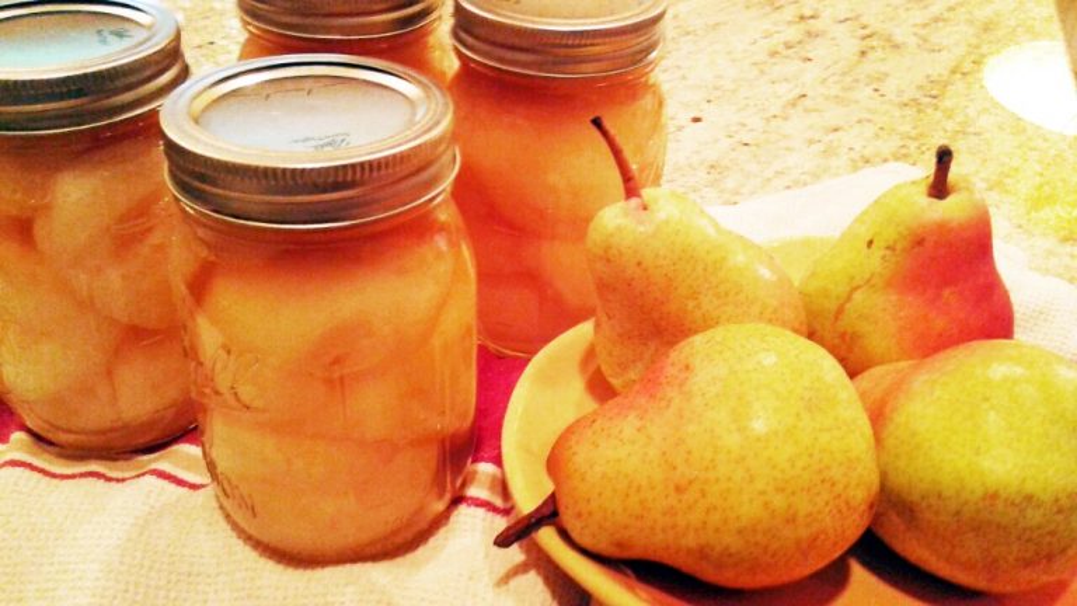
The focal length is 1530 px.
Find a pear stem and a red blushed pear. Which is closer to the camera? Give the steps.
Pear stem: pixel (621, 163), depth ≈ 44.4 cm
Red blushed pear: pixel (720, 462), depth ≈ 37.8 cm
Comparison: 37.8 < 44.4
Closer to the camera: red blushed pear
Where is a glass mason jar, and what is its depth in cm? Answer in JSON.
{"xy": [326, 299], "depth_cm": 38.7}
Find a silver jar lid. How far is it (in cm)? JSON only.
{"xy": [307, 142], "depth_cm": 38.6}
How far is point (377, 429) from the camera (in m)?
0.41
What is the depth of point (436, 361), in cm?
41.7
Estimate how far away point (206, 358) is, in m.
0.41
